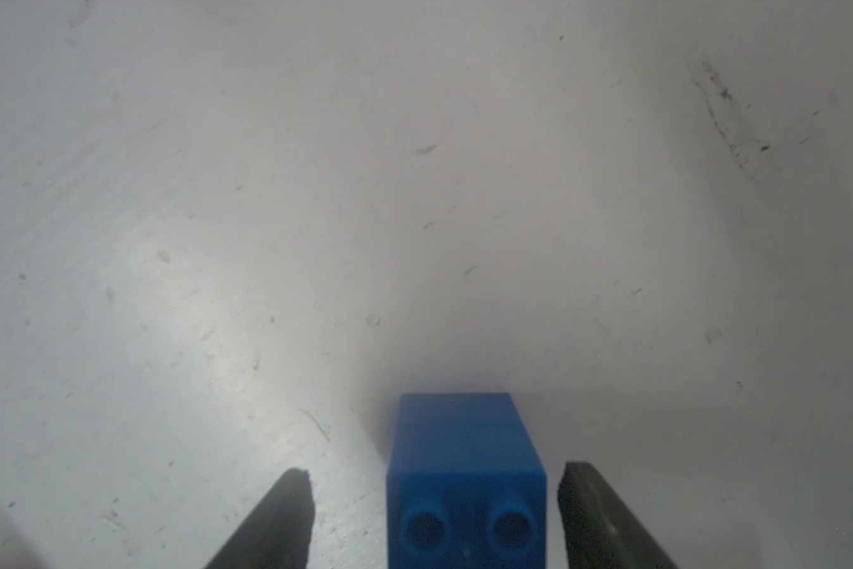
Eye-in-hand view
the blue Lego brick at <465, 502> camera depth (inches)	3.3
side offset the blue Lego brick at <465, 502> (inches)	right 0.4
